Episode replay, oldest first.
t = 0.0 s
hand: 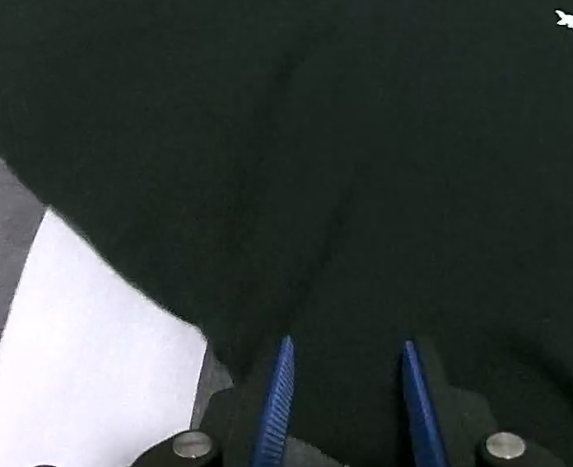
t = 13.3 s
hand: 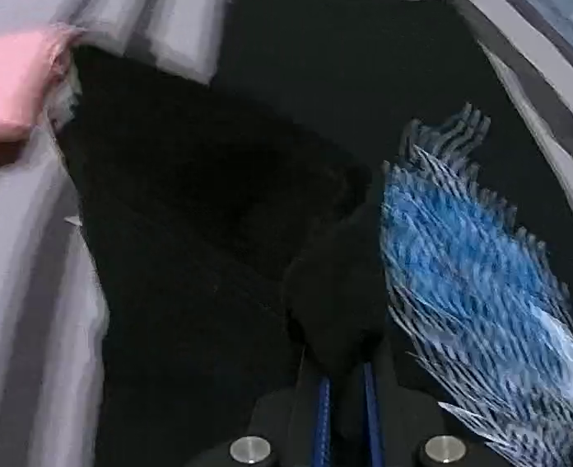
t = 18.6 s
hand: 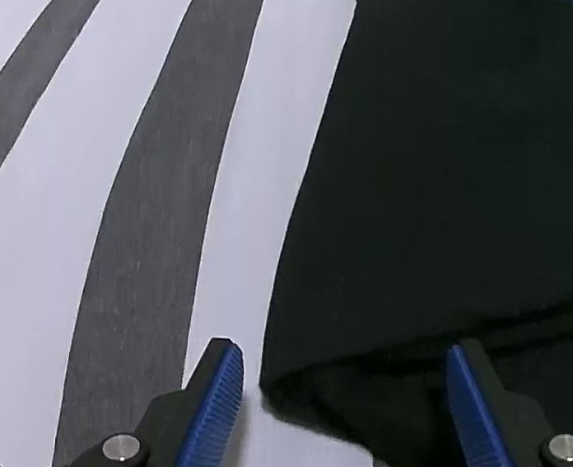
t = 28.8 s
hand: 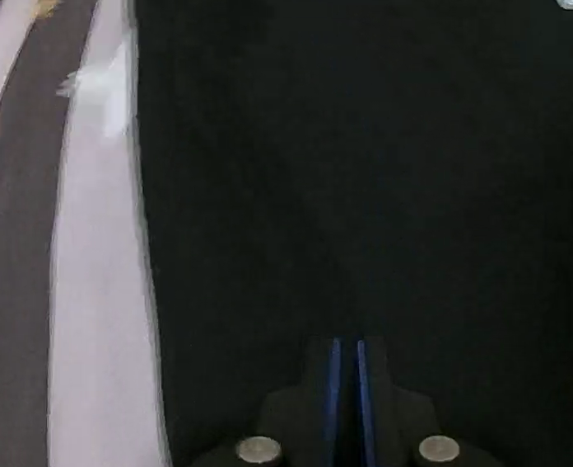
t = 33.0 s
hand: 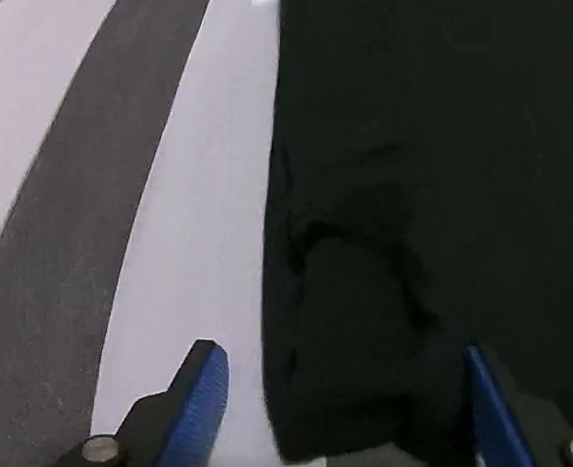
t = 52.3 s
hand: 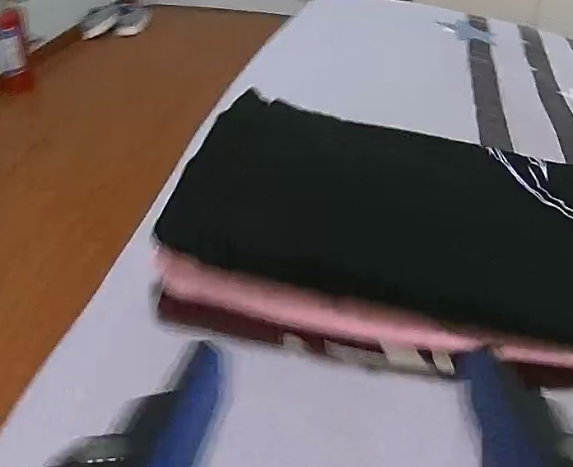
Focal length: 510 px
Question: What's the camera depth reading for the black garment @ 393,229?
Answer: The picture puts the black garment @ 393,229 at a depth of 29.5 centimetres.

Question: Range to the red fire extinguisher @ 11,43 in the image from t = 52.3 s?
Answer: Looking through the camera, the red fire extinguisher @ 11,43 in the image from t = 52.3 s is about 143.1 centimetres away.

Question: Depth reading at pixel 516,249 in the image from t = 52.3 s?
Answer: Pixel 516,249 in the image from t = 52.3 s has a depth from the camera of 29.2 centimetres.

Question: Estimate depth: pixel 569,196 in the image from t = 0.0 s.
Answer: From the lens, pixel 569,196 in the image from t = 0.0 s is about 13.5 centimetres away.

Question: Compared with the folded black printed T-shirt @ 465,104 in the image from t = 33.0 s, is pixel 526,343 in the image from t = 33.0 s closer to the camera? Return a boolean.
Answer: true

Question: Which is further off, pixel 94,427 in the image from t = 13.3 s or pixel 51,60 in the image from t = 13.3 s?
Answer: Comparing pixel 51,60 in the image from t = 13.3 s and pixel 94,427 in the image from t = 13.3 s, the more distant object is pixel 51,60 in the image from t = 13.3 s.

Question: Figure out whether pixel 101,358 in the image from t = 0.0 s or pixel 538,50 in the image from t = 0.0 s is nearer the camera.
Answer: Between pixel 101,358 in the image from t = 0.0 s and pixel 538,50 in the image from t = 0.0 s, the nearer to the camera turns out to be pixel 101,358 in the image from t = 0.0 s.

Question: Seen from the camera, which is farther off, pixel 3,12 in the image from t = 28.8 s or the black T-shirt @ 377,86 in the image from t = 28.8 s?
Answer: Of pixel 3,12 in the image from t = 28.8 s and the black T-shirt @ 377,86 in the image from t = 28.8 s, the one farther from the camera is pixel 3,12 in the image from t = 28.8 s.

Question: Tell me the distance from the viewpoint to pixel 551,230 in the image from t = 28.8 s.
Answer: From the lens, pixel 551,230 in the image from t = 28.8 s is about 15.6 centimetres away.

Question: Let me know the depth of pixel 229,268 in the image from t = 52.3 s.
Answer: The depth of pixel 229,268 in the image from t = 52.3 s is 29.3 centimetres.

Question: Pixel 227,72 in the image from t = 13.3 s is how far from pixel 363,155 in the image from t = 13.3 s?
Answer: Between pixel 363,155 in the image from t = 13.3 s and pixel 227,72 in the image from t = 13.3 s, the distance is 15.9 centimetres.

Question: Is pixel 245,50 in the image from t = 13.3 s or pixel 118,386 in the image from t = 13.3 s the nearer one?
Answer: Between pixel 245,50 in the image from t = 13.3 s and pixel 118,386 in the image from t = 13.3 s, the one closer to the camera is pixel 118,386 in the image from t = 13.3 s.

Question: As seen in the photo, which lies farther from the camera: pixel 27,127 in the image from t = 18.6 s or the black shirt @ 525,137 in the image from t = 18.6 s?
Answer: Comparing the black shirt @ 525,137 in the image from t = 18.6 s and pixel 27,127 in the image from t = 18.6 s, the more distant object is pixel 27,127 in the image from t = 18.6 s.

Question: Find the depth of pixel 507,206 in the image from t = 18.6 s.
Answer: Looking through the camera, pixel 507,206 in the image from t = 18.6 s is about 16.0 centimetres away.

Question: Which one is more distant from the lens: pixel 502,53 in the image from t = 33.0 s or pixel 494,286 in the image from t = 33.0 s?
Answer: Between pixel 502,53 in the image from t = 33.0 s and pixel 494,286 in the image from t = 33.0 s, the one lying at greater depth is pixel 502,53 in the image from t = 33.0 s.

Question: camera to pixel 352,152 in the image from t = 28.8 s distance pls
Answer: The camera sees pixel 352,152 in the image from t = 28.8 s at a depth of 17.1 centimetres.

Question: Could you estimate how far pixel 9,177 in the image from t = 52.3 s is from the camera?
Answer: In camera coordinates, pixel 9,177 in the image from t = 52.3 s has a depth of 121.8 centimetres.

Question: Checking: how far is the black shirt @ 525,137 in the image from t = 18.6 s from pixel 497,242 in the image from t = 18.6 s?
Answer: Going straight from the black shirt @ 525,137 in the image from t = 18.6 s to pixel 497,242 in the image from t = 18.6 s covers 5.7 centimetres.

